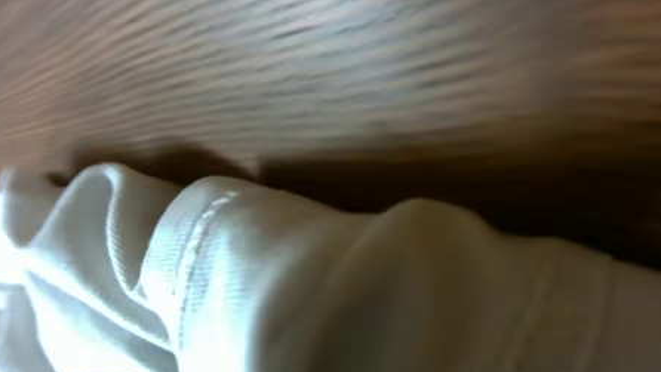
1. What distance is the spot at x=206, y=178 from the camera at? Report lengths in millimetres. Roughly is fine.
93 millimeters
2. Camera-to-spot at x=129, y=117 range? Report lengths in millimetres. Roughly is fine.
108 millimeters
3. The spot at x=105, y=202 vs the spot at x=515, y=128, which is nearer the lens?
The spot at x=515, y=128
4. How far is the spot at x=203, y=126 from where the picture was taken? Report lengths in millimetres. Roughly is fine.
92 millimeters
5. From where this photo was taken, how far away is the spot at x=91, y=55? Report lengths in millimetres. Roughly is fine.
105 millimeters
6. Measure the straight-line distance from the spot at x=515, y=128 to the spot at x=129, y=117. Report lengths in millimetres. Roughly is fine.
85 millimeters
